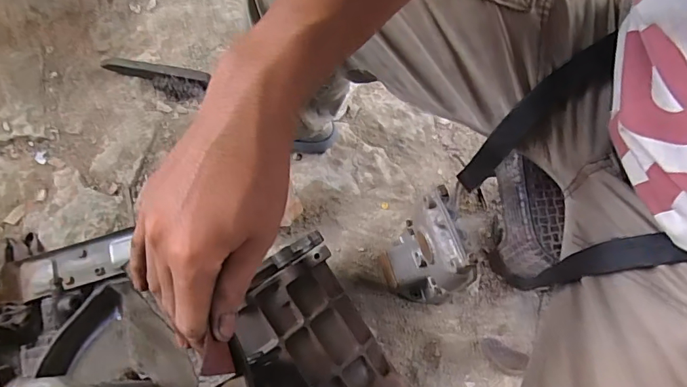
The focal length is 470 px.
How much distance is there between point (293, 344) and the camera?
59.5cm

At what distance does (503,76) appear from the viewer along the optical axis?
42.1cm

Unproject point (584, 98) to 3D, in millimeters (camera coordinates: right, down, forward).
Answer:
(208, -83, 402)

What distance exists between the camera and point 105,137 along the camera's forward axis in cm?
91.1

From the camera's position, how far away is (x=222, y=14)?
101.2 cm

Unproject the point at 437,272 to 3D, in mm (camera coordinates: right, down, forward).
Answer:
(130, 109, 644)

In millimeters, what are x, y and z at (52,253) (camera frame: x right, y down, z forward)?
(-496, 102, 794)

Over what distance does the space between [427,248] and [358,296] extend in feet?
0.60

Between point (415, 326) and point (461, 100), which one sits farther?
point (415, 326)

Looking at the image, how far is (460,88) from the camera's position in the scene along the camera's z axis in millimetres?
437

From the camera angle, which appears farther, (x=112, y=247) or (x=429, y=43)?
(x=112, y=247)

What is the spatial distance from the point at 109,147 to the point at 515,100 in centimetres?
76.2

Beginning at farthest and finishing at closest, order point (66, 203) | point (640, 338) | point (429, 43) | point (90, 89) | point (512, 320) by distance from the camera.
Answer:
point (90, 89)
point (66, 203)
point (512, 320)
point (429, 43)
point (640, 338)

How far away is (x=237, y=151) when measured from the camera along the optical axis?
0.24m

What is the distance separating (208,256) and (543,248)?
40.2cm

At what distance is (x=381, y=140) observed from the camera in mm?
897

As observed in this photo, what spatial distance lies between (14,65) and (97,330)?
90.2 centimetres

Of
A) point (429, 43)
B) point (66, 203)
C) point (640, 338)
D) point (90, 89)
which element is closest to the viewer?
point (640, 338)

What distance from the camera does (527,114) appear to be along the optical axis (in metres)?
0.41

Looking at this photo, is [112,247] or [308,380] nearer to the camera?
[308,380]

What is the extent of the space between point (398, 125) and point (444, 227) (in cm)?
33.4

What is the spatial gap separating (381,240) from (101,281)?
476 millimetres

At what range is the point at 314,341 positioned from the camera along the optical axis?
0.60 m
